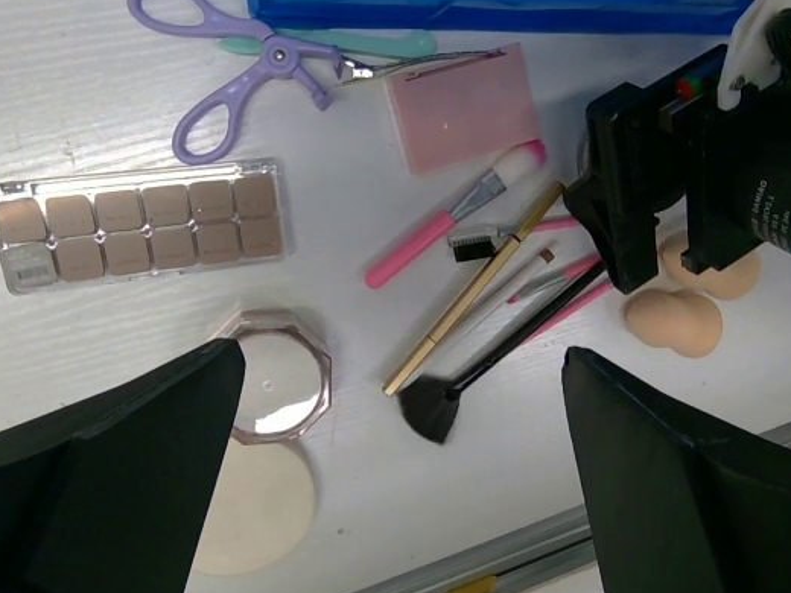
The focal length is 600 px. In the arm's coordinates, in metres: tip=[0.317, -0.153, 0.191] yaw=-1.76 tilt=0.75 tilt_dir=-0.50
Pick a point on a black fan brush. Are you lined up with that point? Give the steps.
Black fan brush: pixel (431, 399)
Where the gripper would land if it went straight down: (322, 262)
Offset right in the picture ≈ 0.061 m
Offset up in the picture ≈ -0.082 m
Picture right, in the arm's axes = (cos(yaw), sin(yaw)) = (cos(-1.76), sin(-1.76)) = (-0.188, -0.982)
Picture up, in the arm's axes = (-sin(yaw), cos(yaw)) = (0.982, -0.188)
Move = offset right × picture right + offset up × picture up = 0.061 × (-0.188, -0.982) + (-0.082) × (0.982, -0.188) = (-0.092, -0.044) m
New position = tip + move = (0.317, -0.153) + (-0.092, -0.044) = (0.225, -0.197) m
Distance to move = √((-0.092)² + (-0.044)²) = 0.102 m
Lined up (within 0.02 m)? 0.102 ≥ 0.02, so no
